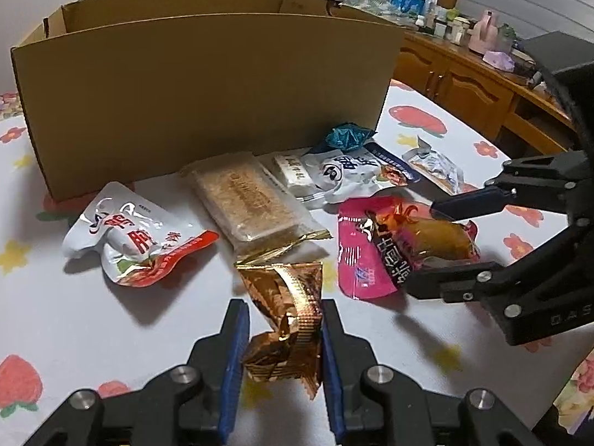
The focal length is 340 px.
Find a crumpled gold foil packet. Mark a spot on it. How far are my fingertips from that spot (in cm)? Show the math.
Where the fingertips would meet: at (284, 310), depth ≈ 13.1 cm
Crumpled gold foil packet: at (281, 330), depth ≈ 10.5 cm
Ahead = object depth - fingertip depth = 10.5 - 13.1 = -2.6 cm
Right of the fingertips ≈ -0.1 cm
Down from the fingertips ≈ 0.0 cm
Straight-line distance = √(ahead² + right² + down²) = √((-2.6)² + (-0.1)² + 0.0²) = 2.6 cm
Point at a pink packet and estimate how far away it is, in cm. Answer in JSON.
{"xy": [370, 254], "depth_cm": 20.9}
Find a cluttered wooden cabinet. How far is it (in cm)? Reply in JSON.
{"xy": [452, 72], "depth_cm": 124.4}
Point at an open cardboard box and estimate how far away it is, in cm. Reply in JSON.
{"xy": [205, 89], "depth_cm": 21.5}
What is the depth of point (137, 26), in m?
0.160
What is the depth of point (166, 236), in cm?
19.8
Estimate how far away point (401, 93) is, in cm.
45.7
